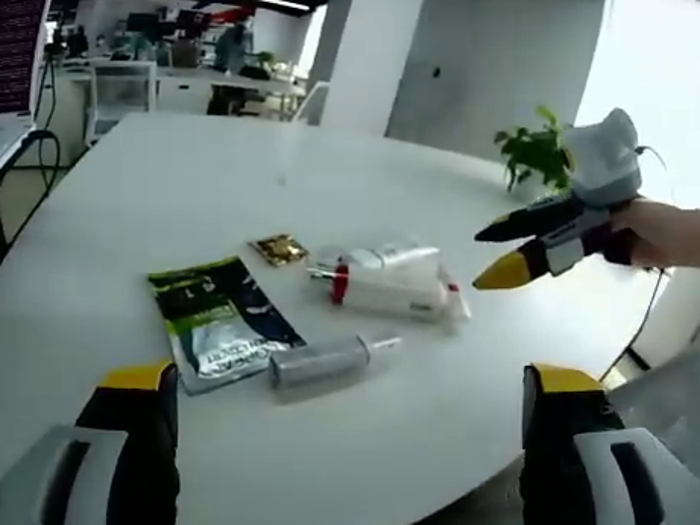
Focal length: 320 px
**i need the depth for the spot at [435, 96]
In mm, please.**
3157 mm

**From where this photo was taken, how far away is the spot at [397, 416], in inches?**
10.1 in

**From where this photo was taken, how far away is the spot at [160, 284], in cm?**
30.2 cm

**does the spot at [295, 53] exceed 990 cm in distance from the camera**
no

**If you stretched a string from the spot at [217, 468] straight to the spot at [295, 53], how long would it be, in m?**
6.627 m

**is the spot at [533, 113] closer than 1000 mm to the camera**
no

